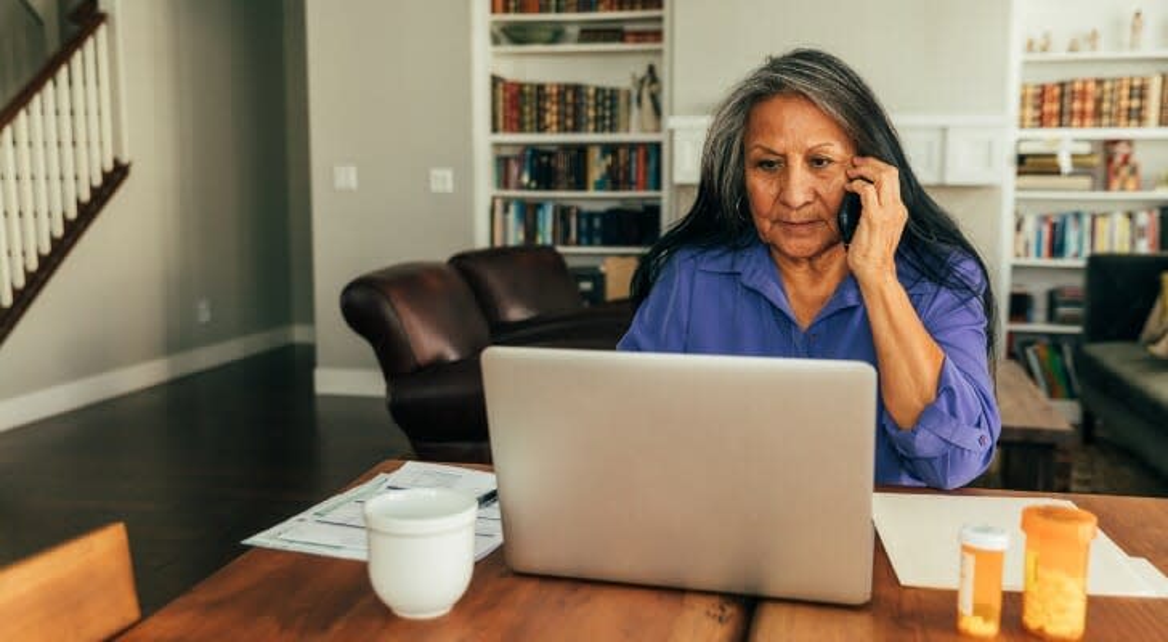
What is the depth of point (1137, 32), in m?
5.168
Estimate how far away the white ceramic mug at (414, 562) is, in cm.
92.5
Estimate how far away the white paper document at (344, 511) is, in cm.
123.1
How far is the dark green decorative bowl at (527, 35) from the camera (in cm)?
578.5
